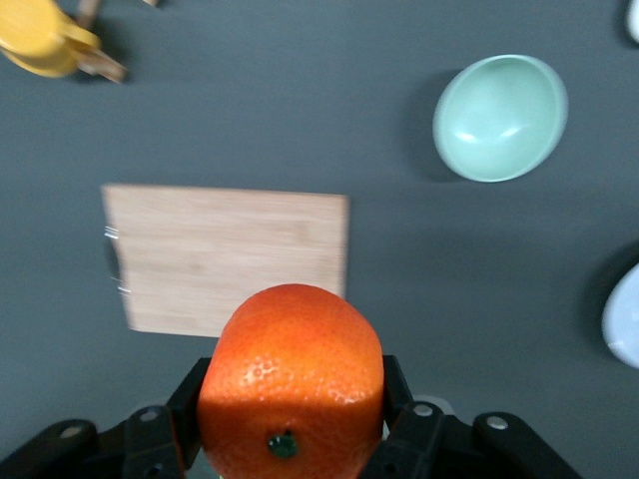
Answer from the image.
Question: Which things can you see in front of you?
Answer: An orange, a wooden board, a mint green bowl, a yellow mug-like object and partly visible white objects.

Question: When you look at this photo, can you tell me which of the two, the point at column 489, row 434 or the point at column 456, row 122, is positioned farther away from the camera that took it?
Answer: The point at column 456, row 122.

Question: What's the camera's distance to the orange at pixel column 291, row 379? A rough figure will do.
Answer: About 113 millimetres.

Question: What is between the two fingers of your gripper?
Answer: An orange is between my gripper's two fingers.

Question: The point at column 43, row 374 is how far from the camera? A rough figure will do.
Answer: About 685 millimetres.

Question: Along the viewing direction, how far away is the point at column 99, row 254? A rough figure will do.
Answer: About 583 millimetres.

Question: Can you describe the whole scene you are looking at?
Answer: My black gripper has an orange between its fingers, above a plain blue-grey surface. A light wooden board and a mint green bowl lie beyond it, with a yellow mug-like object on a wooden piece in the top left corner. Parts of white objects show at the right edge.

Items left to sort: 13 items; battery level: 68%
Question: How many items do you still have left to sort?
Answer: 13 items

